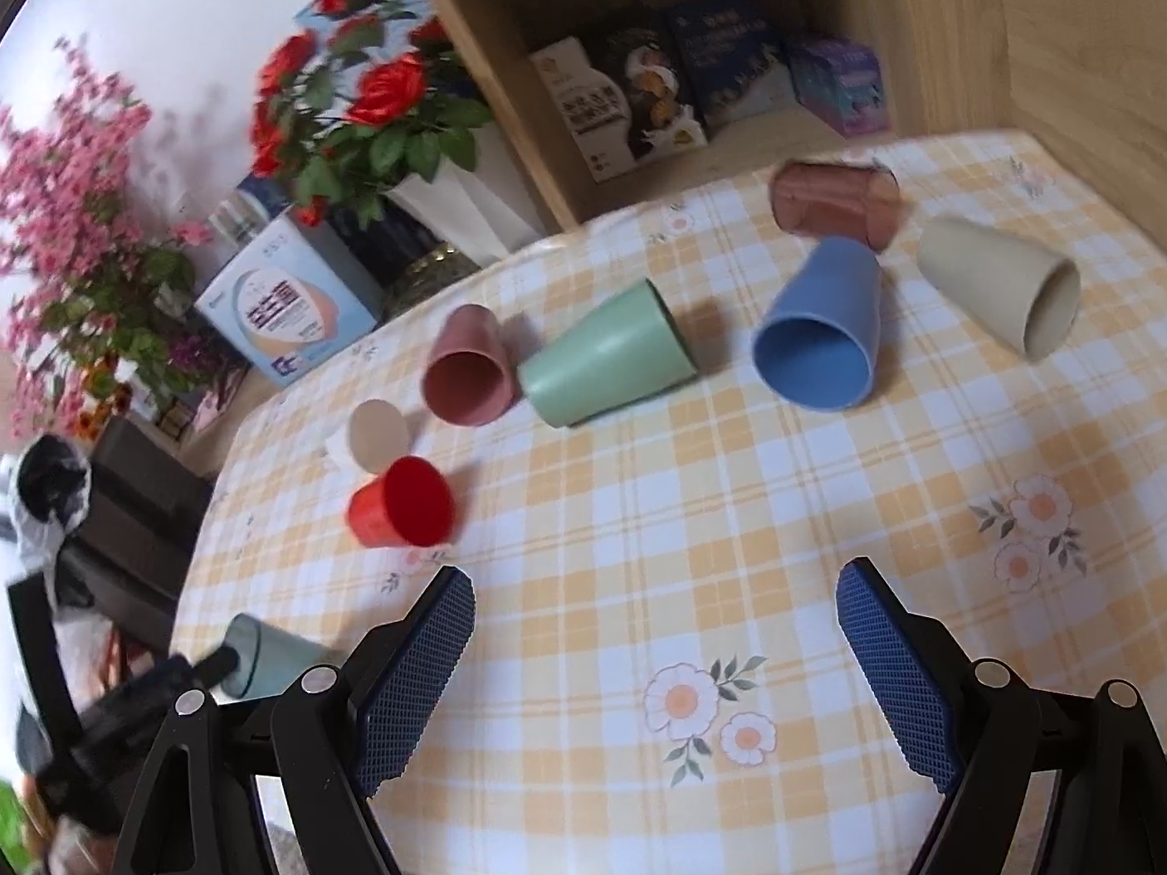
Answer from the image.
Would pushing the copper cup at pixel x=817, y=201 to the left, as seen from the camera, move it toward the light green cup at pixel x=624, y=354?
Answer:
yes
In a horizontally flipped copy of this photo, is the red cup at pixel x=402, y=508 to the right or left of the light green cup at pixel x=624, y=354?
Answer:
right
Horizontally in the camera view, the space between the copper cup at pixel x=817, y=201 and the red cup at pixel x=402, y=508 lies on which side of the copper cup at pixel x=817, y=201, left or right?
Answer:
left
